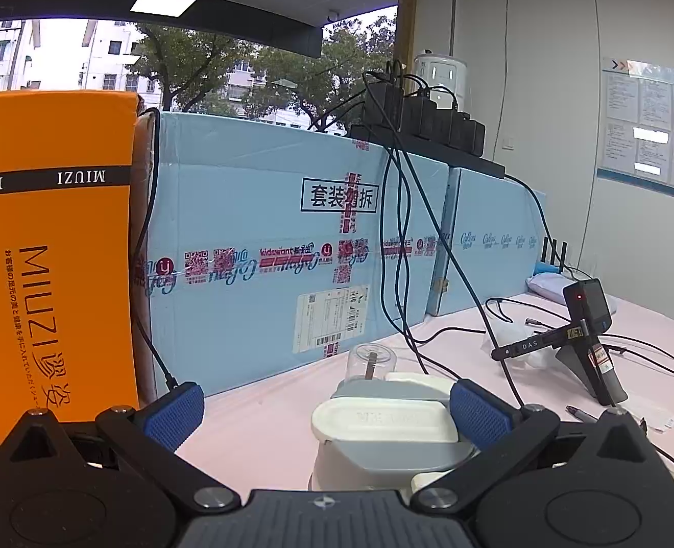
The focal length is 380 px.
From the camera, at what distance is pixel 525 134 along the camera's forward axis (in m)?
2.23

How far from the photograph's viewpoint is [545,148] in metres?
2.15

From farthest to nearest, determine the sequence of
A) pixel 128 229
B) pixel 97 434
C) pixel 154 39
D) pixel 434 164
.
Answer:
pixel 154 39
pixel 434 164
pixel 128 229
pixel 97 434

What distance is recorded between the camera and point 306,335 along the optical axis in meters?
0.48

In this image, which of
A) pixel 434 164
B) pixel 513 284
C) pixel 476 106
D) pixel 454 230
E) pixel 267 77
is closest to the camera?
pixel 434 164

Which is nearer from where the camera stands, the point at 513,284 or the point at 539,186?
the point at 513,284

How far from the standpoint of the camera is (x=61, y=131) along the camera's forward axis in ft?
0.66

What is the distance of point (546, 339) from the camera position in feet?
1.61

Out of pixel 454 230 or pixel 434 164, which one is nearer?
pixel 434 164

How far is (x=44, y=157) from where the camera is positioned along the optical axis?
19.9cm

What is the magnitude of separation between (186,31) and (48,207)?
4022mm

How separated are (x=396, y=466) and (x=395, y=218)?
463 millimetres

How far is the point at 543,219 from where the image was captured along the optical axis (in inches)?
37.44

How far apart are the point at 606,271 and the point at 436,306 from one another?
1.91 m

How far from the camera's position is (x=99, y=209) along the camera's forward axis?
0.24 meters

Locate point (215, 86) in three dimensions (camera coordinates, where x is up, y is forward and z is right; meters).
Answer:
(1.941, 3.447, -1.225)

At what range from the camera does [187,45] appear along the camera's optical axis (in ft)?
10.42

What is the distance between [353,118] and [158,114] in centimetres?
35.1

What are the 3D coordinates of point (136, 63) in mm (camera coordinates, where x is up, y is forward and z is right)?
(2084, 2932, -1919)

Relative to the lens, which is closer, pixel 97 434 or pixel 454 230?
pixel 97 434

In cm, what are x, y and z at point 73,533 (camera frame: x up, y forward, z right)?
(-4.1, 4.0, -4.2)

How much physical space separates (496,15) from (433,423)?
306.8cm

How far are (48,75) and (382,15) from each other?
3.18 m
